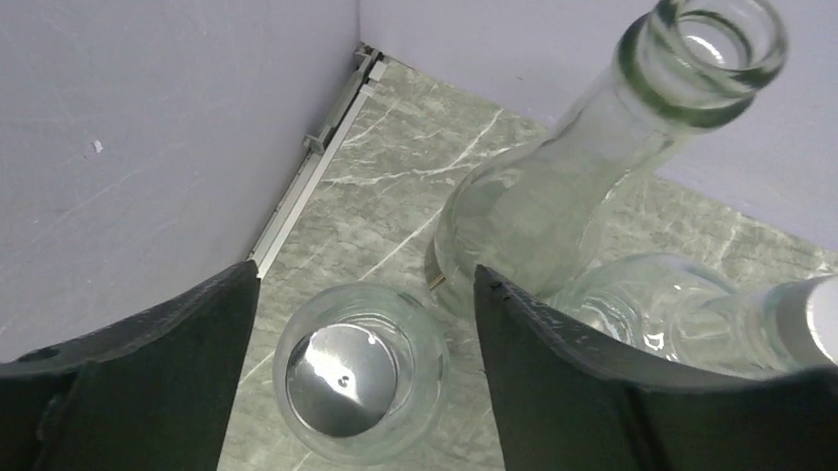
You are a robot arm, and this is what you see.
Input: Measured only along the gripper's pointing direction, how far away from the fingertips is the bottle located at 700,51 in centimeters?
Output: 1.3 centimetres
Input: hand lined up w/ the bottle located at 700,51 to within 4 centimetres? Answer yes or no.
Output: no
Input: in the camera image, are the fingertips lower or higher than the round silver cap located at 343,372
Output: higher
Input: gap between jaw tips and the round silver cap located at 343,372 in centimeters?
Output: 3.2 centimetres
